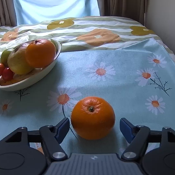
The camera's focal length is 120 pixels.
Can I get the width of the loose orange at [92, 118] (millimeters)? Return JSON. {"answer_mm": 49}
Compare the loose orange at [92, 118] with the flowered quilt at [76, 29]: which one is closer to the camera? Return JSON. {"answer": "loose orange"}
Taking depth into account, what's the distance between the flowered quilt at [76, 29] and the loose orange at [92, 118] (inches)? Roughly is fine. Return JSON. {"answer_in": 36}
